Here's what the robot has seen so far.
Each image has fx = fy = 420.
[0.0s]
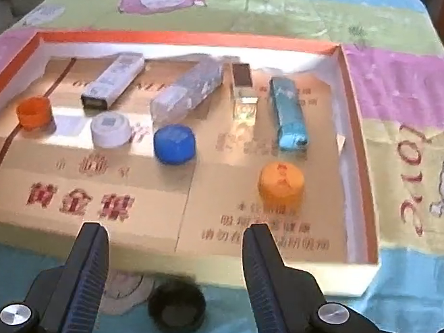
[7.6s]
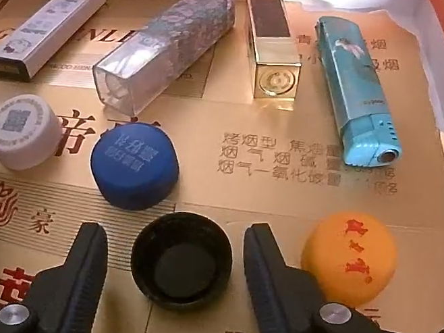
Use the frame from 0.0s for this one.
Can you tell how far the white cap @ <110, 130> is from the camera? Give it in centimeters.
29.5 centimetres
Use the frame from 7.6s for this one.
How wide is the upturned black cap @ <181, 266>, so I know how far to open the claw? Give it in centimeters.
3.0 centimetres
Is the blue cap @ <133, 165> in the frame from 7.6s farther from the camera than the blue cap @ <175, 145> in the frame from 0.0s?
no
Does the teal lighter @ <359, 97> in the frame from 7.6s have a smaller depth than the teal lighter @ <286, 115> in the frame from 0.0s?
yes
